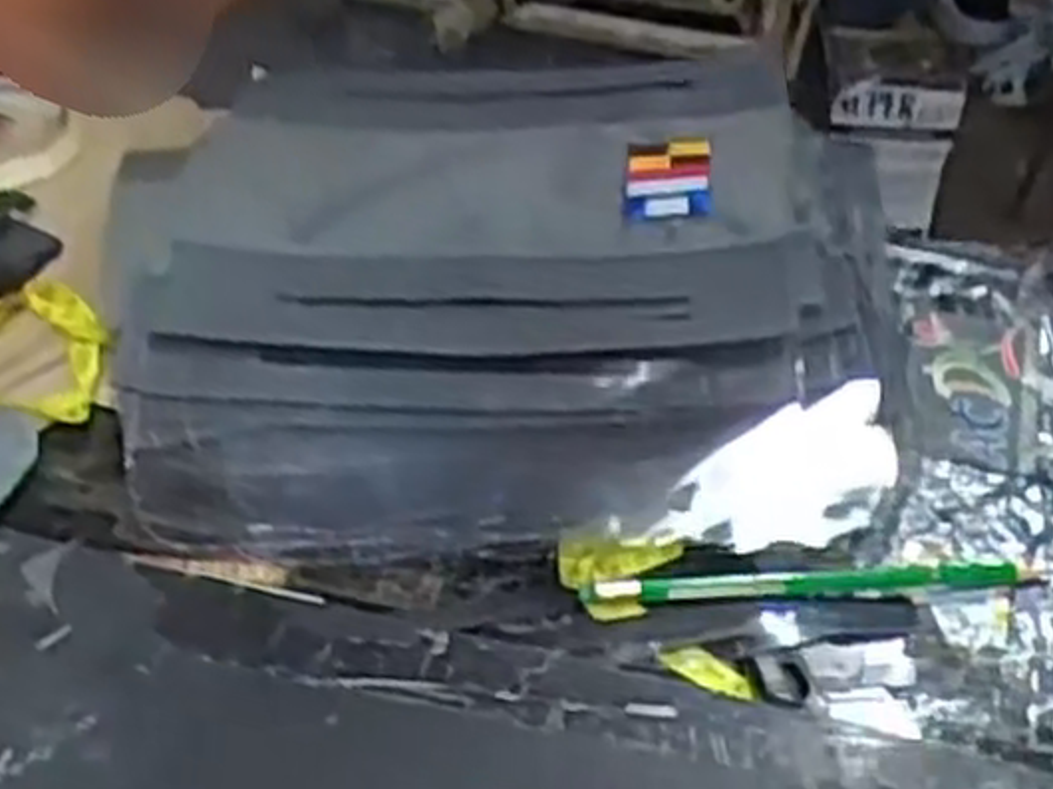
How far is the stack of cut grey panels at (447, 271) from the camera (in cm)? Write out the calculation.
Endpoints: (112, 305), (883, 271)
True size ~ 29.0 cm
Size in the image = sqrt((883 - 112)**2 + (305 - 271)**2) = 772 px
Focal length ~ 1480 px
Distance from the camera = focal length * true size / size in the image = 1480 * 29.0 / 772 = 55.6 cm
